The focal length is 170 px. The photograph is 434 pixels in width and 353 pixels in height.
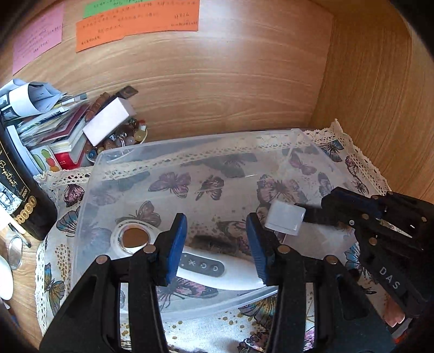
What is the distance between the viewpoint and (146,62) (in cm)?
20.7

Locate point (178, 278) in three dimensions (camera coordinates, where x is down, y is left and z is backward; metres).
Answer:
(0.098, 0.037, -0.132)

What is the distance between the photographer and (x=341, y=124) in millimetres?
299

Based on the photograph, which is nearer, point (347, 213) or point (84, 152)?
point (347, 213)

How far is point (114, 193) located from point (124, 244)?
106 mm

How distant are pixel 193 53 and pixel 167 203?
239 mm

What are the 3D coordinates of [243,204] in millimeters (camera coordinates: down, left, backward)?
(36, -33, -204)

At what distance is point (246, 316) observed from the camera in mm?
108

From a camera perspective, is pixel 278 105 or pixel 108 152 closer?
pixel 108 152

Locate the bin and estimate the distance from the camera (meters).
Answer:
(190, 152), 0.256 meters

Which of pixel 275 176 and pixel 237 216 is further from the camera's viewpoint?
pixel 275 176

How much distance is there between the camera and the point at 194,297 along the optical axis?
12.0 cm

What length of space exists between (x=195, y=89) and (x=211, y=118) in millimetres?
69

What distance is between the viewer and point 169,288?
0.408 ft

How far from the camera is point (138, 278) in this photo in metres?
0.051

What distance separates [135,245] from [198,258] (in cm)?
5.5

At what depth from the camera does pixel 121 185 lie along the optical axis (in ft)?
0.681

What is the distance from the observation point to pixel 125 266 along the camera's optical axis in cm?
6.4
